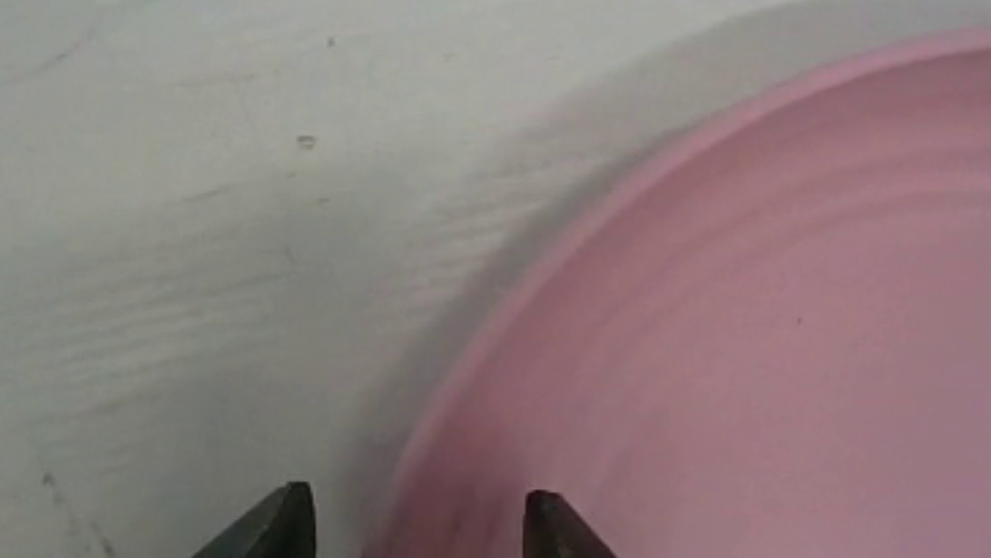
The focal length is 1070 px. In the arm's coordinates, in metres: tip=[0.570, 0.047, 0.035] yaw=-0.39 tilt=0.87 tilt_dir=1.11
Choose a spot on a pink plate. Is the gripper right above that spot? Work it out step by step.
Pink plate: at (929, 371)
Where the gripper would land: (415, 518)
Error right in the image ≈ 0.081 m
Error up in the image ≈ 0.021 m
Image right, in the arm's axes = (cos(yaw), sin(yaw)) = (cos(-0.39), sin(-0.39)) = (0.925, -0.380)
Image up, in the arm's axes = (-sin(yaw), cos(yaw)) = (0.380, 0.925)
Move = error right × image right + error up × image up = 0.081 × (0.925, -0.380) + 0.021 × (0.380, 0.925) = (0.083, -0.011) m
Target = tip + move = (0.570, 0.047) + (0.083, -0.011) = (0.653, 0.036) m
Length of the move = √(0.083² + (-0.011)²) = 0.084 m
Lined up (within 0.02 m)? 0.084 ≥ 0.02, so no
